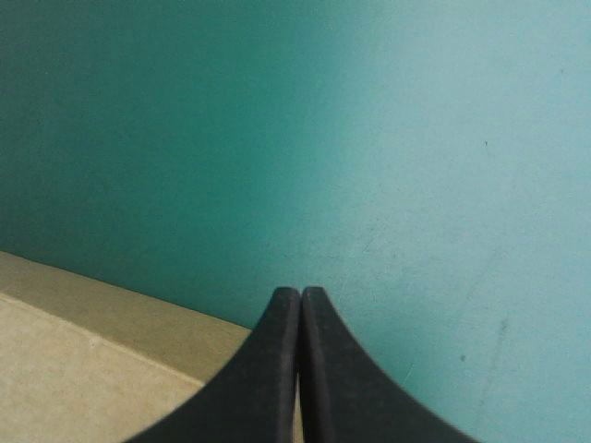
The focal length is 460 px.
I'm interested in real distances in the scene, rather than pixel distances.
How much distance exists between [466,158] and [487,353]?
15.3cm

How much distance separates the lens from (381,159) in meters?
0.392

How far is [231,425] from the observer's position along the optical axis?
62mm

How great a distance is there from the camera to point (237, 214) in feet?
1.326

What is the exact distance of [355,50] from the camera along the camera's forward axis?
42.3 cm

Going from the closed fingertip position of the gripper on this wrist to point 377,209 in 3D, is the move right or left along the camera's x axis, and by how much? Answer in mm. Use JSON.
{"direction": "right", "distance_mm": 68}

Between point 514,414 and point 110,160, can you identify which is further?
point 110,160

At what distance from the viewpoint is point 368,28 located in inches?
16.77

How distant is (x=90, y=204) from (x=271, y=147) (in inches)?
7.11

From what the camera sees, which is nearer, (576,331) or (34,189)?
(576,331)

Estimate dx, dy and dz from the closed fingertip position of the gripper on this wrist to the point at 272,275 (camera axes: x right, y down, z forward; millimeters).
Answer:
(-20, 32, 263)

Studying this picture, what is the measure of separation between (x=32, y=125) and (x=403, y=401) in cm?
49.9

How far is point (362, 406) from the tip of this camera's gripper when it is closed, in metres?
0.054

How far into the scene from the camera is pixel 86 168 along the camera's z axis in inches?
17.49

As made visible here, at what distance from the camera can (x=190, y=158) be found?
1.397 feet

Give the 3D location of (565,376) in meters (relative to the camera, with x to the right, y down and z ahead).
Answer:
(0.192, 0.125, 0.326)

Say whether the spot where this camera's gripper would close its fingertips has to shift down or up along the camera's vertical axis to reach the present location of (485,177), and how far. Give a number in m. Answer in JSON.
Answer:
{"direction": "up", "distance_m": 0.050}

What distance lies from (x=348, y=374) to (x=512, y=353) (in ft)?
1.013

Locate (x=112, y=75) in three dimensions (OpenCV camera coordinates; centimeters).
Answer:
(-18.4, -12.6, 46.5)

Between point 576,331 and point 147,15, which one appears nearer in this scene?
point 576,331

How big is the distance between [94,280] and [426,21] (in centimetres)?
37.8

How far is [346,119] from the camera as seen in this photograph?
40.8 centimetres

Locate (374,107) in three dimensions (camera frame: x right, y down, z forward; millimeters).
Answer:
(71, -82, 405)

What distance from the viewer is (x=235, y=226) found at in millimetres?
402

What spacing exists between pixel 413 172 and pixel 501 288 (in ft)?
0.370
